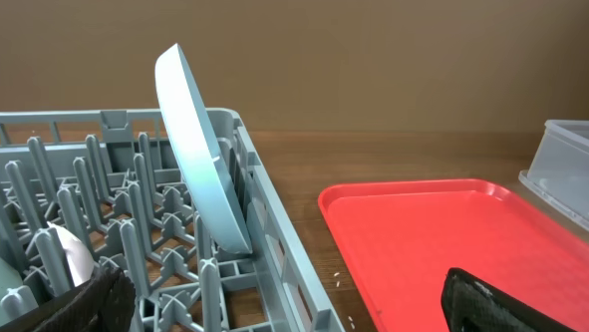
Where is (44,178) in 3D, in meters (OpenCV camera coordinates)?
(-0.272, 0.014, 0.343)

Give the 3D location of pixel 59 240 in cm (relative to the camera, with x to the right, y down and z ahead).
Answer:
(-16.6, 5.3, 22.3)

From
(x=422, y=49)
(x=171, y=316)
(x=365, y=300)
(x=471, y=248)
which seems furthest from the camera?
(x=422, y=49)

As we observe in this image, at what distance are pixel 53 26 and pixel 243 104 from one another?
310 mm

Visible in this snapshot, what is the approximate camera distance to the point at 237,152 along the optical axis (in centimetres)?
38.2

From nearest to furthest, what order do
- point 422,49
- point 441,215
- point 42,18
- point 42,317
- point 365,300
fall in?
point 42,317
point 365,300
point 441,215
point 42,18
point 422,49

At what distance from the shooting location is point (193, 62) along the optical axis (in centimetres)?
54.5

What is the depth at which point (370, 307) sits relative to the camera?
0.951ft

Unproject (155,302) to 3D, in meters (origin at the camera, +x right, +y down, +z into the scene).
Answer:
(-0.114, 0.113, 0.262)

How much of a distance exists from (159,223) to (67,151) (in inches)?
6.13

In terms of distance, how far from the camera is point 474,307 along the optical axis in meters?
0.079

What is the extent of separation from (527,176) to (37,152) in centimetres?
68.6

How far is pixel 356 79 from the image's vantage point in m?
0.612

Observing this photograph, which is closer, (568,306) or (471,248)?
(568,306)

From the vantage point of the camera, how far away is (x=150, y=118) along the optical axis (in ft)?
1.314

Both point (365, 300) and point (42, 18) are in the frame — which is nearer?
point (365, 300)

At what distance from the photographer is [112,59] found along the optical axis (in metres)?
0.519

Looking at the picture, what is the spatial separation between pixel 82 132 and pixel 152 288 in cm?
41.1

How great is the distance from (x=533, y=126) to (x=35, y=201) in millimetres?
920

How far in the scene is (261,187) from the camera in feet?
0.885

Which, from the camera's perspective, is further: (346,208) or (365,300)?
(346,208)

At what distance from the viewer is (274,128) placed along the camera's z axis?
2.082ft

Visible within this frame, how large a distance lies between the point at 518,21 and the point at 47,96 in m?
0.846
